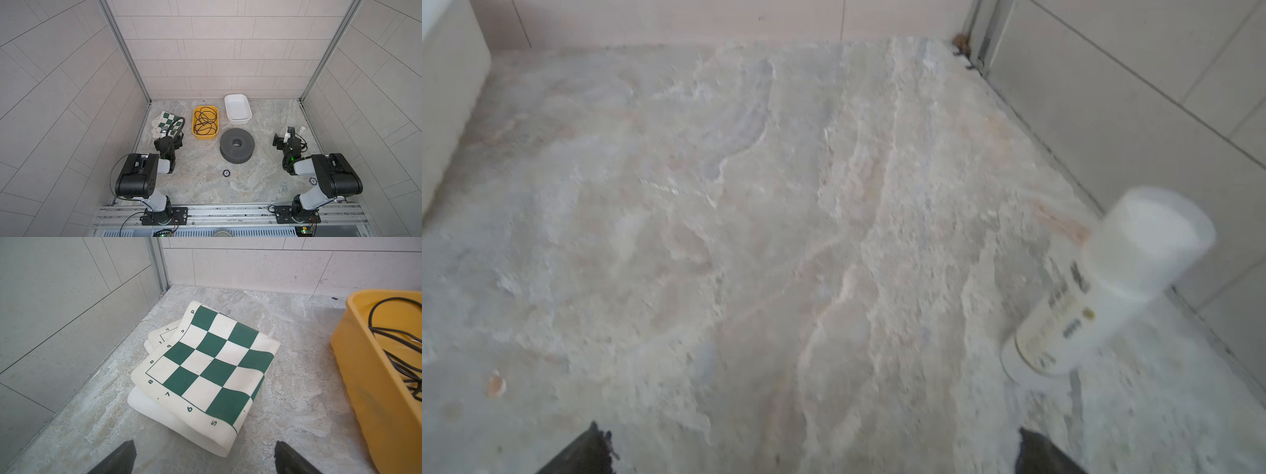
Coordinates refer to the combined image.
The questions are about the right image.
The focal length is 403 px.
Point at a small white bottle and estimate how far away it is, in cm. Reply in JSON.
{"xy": [1108, 286], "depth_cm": 13.6}
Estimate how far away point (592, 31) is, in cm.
39.2
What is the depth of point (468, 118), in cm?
27.6
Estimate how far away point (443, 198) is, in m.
0.237
